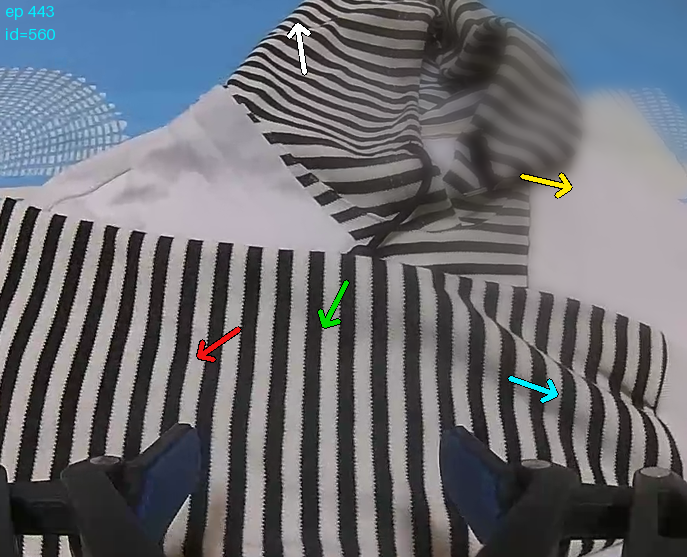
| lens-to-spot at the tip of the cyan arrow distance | 0.251 m. |
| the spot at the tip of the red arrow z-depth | 0.254 m. |
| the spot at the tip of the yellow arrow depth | 0.374 m. |
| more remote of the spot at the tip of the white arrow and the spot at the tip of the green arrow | The spot at the tip of the white arrow. |
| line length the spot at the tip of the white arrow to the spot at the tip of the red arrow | 0.309 m. |
